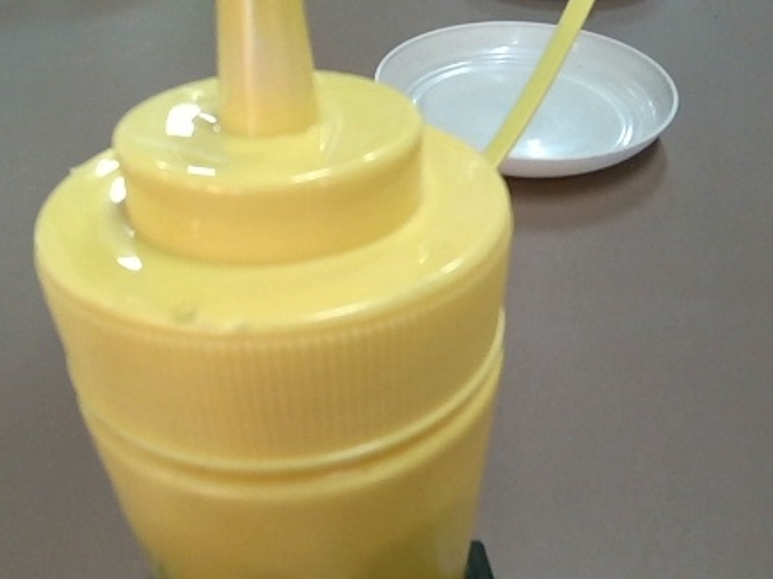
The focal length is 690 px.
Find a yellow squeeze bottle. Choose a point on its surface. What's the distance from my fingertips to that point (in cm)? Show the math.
Where the fingertips would meet: at (334, 576), depth ≈ 16.4 cm
Yellow squeeze bottle: at (274, 270), depth ≈ 6.1 cm
Forward = object depth − fingertip depth = 6.1 − 16.4 = -10.3 cm
Right of the fingertips ≈ 0.1 cm
Down from the fingertips ≈ -6.5 cm
Total distance = √(forward² + right² + down²) = √((-10.3)² + 0.1² + (-6.5)²) = 12.2 cm
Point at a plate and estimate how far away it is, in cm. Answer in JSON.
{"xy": [610, 102], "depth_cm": 47.0}
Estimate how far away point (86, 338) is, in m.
0.061
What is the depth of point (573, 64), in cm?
50.2
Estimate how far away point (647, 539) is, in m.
0.250
